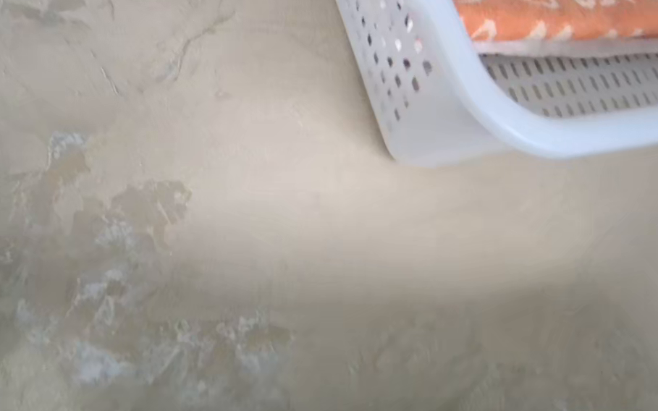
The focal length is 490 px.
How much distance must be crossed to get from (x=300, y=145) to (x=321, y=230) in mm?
46

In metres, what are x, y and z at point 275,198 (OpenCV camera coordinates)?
(-0.030, -0.004, 0.256)

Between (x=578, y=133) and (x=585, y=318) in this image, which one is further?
(x=585, y=318)

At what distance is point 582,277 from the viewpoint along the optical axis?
0.317 m

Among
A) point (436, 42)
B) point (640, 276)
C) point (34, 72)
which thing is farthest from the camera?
point (640, 276)

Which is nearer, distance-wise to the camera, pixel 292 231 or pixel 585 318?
pixel 292 231

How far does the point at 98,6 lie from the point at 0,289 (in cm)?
15.2

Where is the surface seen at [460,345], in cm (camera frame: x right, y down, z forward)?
(6.4, 6.8, 27.1)

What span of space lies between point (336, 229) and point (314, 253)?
0.019 meters

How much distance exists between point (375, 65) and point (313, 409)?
166mm

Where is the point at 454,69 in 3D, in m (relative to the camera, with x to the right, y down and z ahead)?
(0.040, -0.043, 0.180)

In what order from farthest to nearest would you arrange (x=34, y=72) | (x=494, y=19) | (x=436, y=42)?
1. (x=494, y=19)
2. (x=34, y=72)
3. (x=436, y=42)

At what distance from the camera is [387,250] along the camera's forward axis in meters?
0.272

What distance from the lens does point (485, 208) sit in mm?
306

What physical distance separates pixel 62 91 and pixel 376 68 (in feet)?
0.535

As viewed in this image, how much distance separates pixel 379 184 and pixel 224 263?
9.9 cm

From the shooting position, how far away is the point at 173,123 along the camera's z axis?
0.246m

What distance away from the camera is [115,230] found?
216 mm

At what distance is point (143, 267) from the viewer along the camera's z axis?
21.7 cm

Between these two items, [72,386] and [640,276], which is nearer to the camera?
[72,386]

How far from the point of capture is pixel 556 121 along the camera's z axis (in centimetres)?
18.9

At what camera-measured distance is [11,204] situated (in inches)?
7.90

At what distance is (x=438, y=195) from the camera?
29.6 cm
